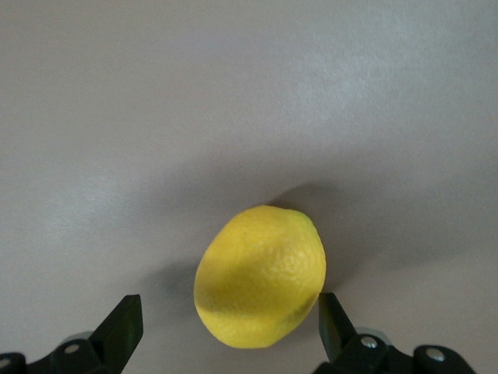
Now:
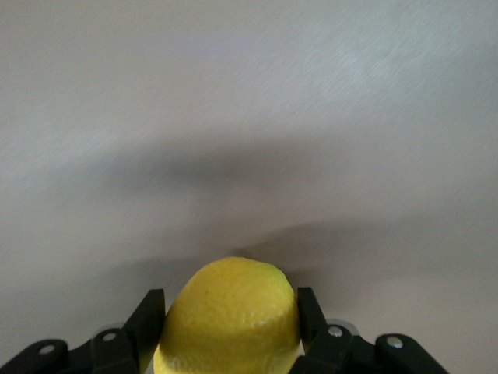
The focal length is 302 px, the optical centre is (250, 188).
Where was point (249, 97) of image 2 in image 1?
[162, 173]
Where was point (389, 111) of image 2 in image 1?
[270, 166]
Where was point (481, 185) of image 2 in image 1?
[362, 214]
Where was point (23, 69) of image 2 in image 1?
[1, 179]
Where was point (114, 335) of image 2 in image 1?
on the gripper
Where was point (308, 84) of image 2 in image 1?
[203, 156]
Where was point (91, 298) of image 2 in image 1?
hidden
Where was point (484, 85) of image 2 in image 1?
[340, 132]
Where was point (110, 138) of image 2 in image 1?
[69, 220]
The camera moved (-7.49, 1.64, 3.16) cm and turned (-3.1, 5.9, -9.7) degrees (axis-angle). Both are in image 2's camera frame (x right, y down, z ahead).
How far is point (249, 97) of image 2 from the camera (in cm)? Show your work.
In image 1: (162, 173)
Lens distortion: small
With the camera's turn undone = (162, 173) rotated by (3.1, -5.9, 9.7) degrees = (132, 138)
Disparity in x = 132 − 249 = -117 px
Pixels from centre = 132 − 250 = -118 px
Depth = (focal length × move right − pixels from centre × move ahead) / disparity = (302 × (-7.49) − (-118) × 3.16) / (-117) = (-2261.98 − (-372.88)) / (-117) = -1889.1 / (-117) = 16.1 cm
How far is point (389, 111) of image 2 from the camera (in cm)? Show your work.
In image 1: (270, 166)
Lens distortion: small
With the camera's turn undone = (270, 166) rotated by (3.1, -5.9, 9.7) degrees = (244, 151)
Disparity in x = 244 − 389 = -145 px
Pixels from centre = 244 − 250 = -6 px
Depth = (focal length × move right − pixels from centre × move ahead) / disparity = (302 × (-7.49) − (-6) × 3.16) / (-145) = (-2261.98 − (-18.96)) / (-145) = -2243.02 / (-145) = 15.5 cm
